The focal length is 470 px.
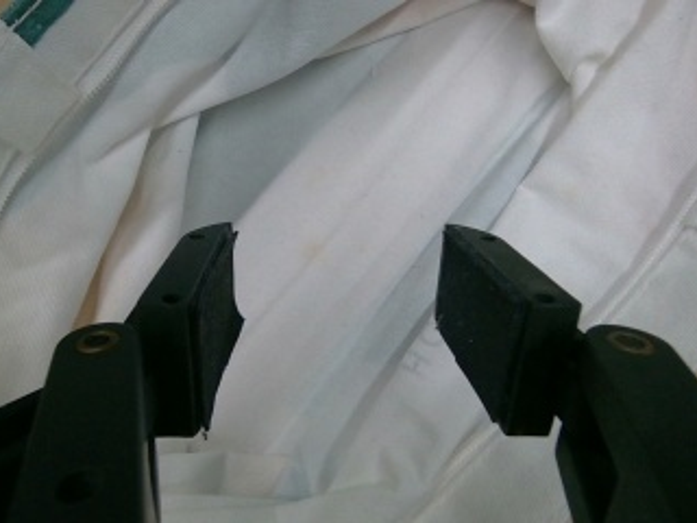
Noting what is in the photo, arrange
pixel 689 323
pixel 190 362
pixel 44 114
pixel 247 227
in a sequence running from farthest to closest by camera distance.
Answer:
pixel 247 227
pixel 689 323
pixel 44 114
pixel 190 362

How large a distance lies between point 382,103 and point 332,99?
0.023 m

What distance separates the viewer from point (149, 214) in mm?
172

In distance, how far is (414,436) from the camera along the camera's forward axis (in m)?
0.149

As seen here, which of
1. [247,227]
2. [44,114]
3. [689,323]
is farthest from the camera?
[247,227]

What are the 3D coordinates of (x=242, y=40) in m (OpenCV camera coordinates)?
(-0.040, -0.084, 0.177)

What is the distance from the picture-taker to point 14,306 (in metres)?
0.133

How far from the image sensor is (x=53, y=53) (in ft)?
0.396

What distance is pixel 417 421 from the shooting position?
0.494ft

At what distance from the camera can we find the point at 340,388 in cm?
17.4

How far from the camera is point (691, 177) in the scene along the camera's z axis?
0.578 feet

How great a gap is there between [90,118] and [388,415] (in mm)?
137

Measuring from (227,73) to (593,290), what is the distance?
0.518 ft

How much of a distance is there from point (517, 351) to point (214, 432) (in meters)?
0.133

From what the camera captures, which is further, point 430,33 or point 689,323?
point 430,33

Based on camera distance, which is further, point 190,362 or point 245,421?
point 245,421

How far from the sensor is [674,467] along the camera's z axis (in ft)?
0.179

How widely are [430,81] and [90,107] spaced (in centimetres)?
14.1

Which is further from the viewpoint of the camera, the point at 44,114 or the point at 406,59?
the point at 406,59

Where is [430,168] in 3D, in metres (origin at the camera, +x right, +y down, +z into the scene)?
(0.034, -0.039, 0.203)

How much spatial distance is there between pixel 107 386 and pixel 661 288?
17.0 centimetres

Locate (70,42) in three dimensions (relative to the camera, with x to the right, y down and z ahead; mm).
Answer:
(-77, -61, 124)

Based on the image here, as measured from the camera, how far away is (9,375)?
131mm
